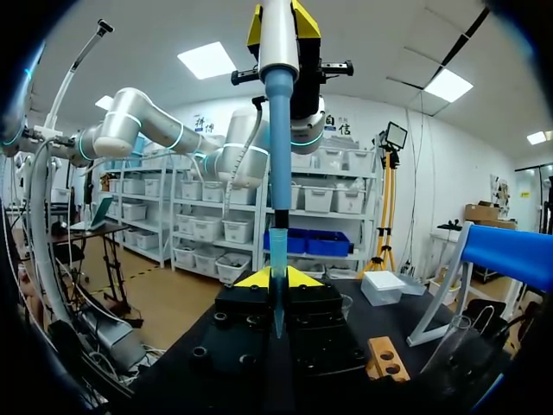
Measured from the camera, the spot at pixel x=359, y=113 is 2.19 m away.
Taking depth into account, the spot at pixel x=391, y=189 and the spot at pixel x=320, y=55 are 1.68 m apart.
The spot at pixel x=181, y=328 appears at a camera distance of 1.00 m.
The depth of the spot at pixel x=320, y=55 is 1.49 m.
Behind the spot at pixel x=355, y=324, at a greater camera distance, sits the spot at pixel x=391, y=189, by 1.39 m.
